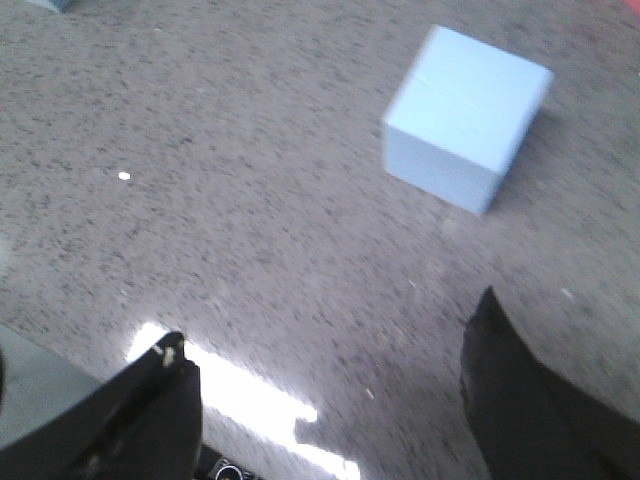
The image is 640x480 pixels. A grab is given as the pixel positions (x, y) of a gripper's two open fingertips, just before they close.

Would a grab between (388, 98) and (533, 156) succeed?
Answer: Yes

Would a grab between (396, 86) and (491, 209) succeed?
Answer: Yes

